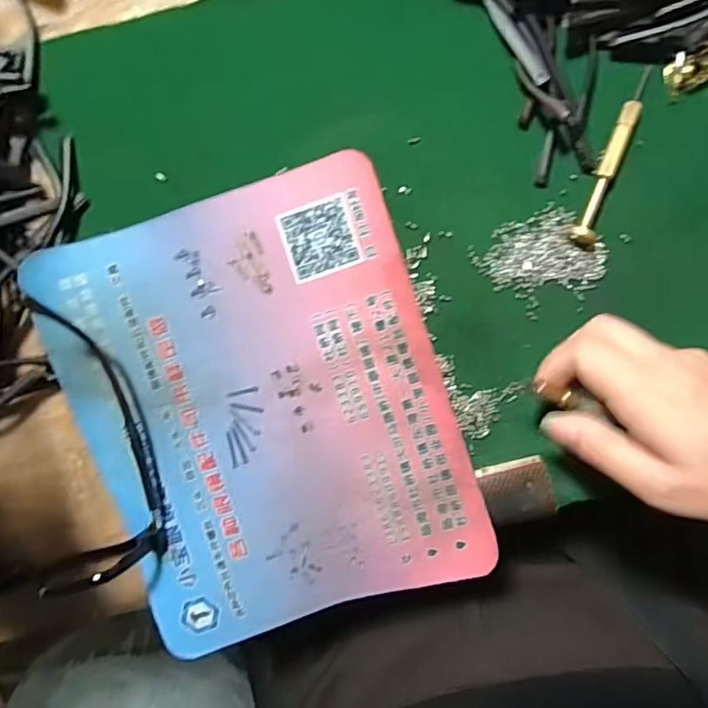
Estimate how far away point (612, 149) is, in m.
0.28
